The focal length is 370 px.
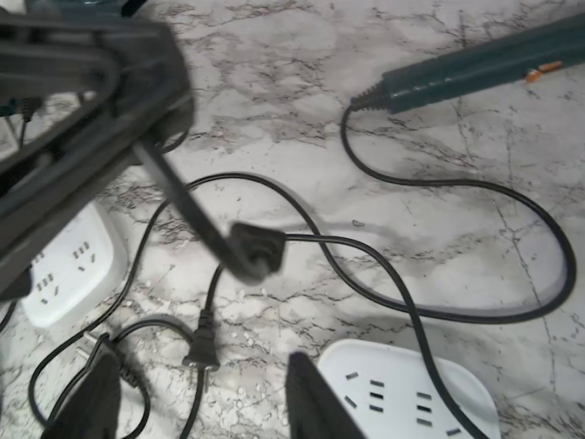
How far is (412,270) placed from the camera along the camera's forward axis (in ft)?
1.011

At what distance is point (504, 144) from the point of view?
330 mm

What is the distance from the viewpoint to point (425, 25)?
0.373 metres

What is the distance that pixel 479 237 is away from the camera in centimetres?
31.1

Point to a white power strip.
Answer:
(419, 412)

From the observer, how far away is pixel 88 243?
306 mm

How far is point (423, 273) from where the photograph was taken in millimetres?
307

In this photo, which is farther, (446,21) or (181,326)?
(446,21)

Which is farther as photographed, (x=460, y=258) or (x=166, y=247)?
(x=166, y=247)

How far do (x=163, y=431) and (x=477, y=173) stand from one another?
1.009 ft

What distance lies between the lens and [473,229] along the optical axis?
1.027ft

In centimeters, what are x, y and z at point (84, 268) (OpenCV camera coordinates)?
(-18.5, 4.2, 29.9)

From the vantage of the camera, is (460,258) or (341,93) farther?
(341,93)

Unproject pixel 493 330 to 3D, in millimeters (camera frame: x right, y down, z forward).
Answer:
(126, 65, 293)

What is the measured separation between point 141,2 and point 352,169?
324 millimetres

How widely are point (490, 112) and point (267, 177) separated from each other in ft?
0.615

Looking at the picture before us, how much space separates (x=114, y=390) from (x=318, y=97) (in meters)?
0.324

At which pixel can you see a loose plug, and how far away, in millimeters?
(201, 354), 284 millimeters

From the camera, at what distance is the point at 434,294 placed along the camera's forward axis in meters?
0.302
